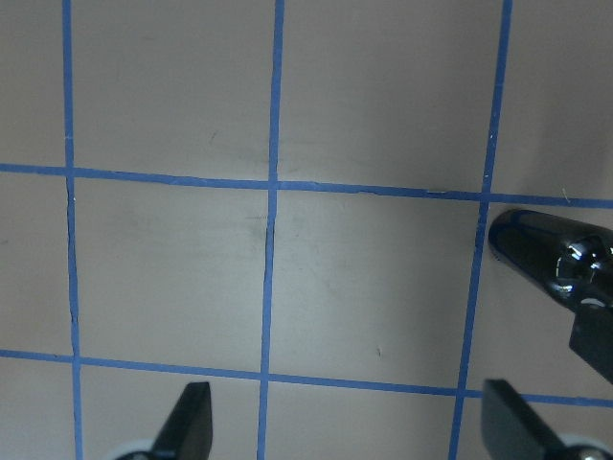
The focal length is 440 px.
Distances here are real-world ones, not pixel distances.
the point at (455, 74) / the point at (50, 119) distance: 462 mm
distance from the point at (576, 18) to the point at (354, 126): 255 mm
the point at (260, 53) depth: 487 mm
